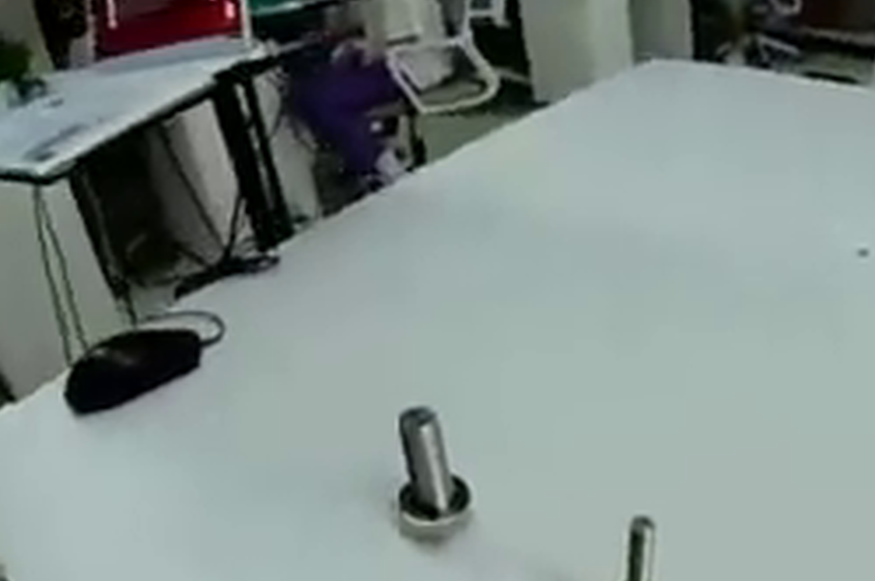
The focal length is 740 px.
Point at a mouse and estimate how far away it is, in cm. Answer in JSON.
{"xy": [141, 358], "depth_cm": 54.3}
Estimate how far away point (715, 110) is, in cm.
80.6
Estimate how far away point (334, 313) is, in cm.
57.5
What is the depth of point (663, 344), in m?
0.44
